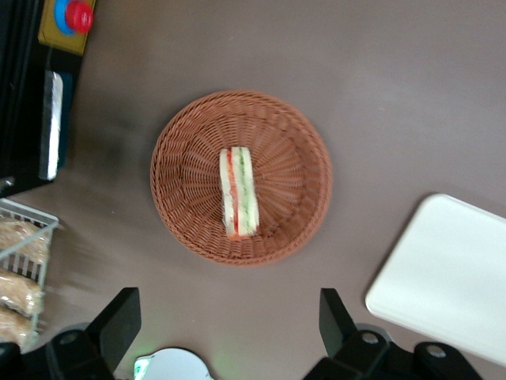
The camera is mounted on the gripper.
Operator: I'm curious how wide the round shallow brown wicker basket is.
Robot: 0.294 m
